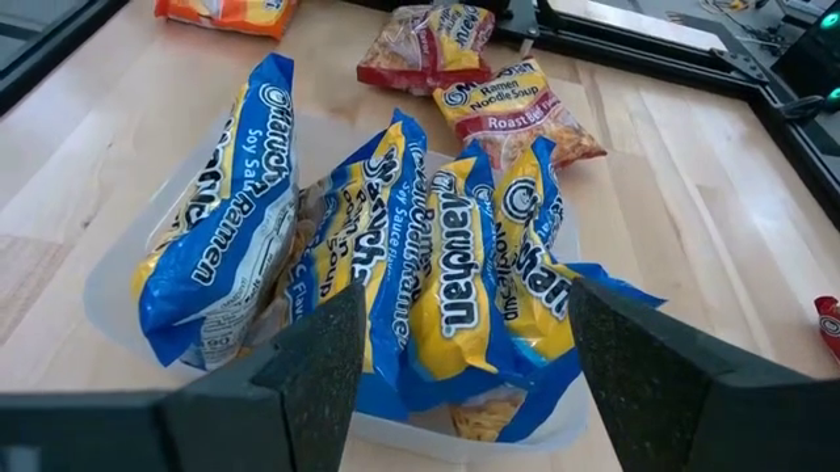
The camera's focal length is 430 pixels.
Question: Looking down the gripper's axis, how far ahead of the tips is the white bin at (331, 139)?
A: 59 cm B: 91 cm C: 25 cm D: 38 cm
Answer: C

Question: gripper has to go right for the white bin?
A: No B: Yes
Answer: A

Question: Lateral offset, tool tip to the packet at (205, 275)?
A: right: 8 cm B: left: 8 cm
Answer: B

Question: Estimate the camera's range to the packet at (205, 275).
A: 31 cm B: 46 cm C: 20 cm D: 13 cm
Answer: D

